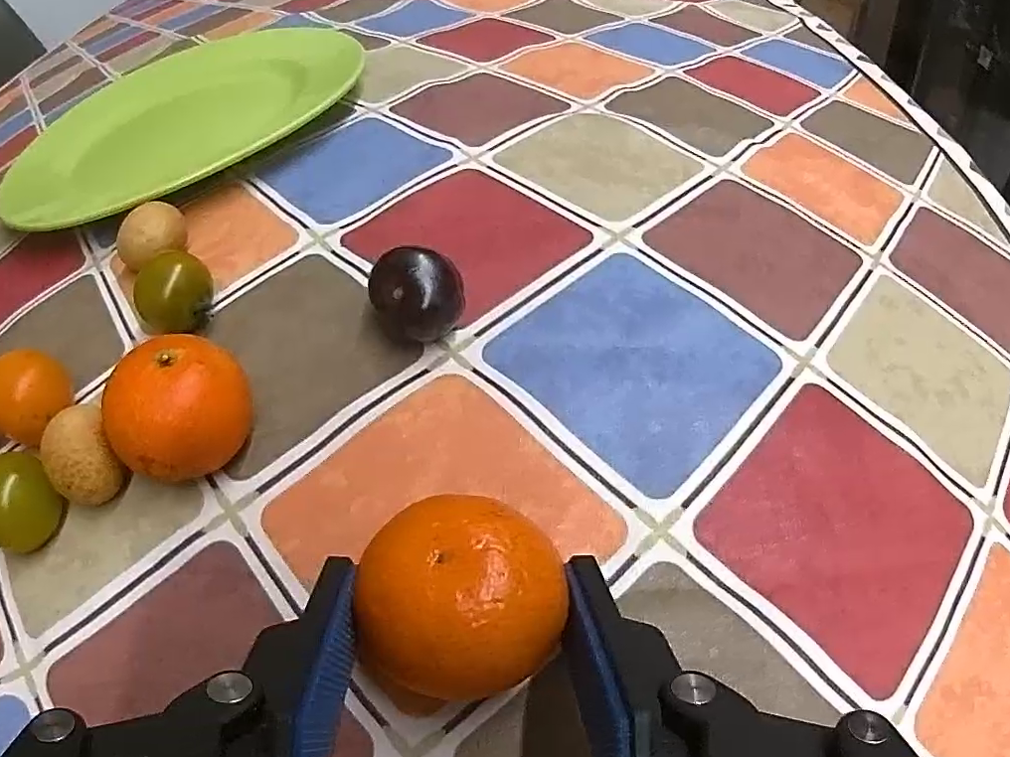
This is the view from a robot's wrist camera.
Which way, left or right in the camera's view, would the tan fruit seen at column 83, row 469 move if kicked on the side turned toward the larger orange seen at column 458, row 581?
left
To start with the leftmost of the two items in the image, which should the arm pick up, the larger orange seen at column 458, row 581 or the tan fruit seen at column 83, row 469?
the tan fruit
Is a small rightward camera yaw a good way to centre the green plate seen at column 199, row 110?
no
